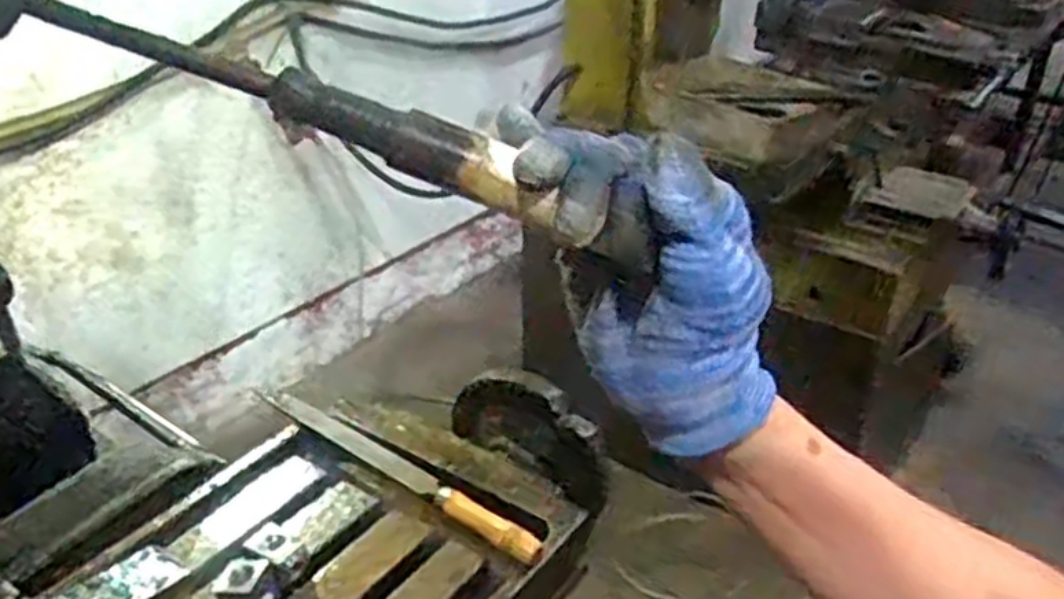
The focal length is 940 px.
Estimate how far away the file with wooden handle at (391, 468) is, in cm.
67.0
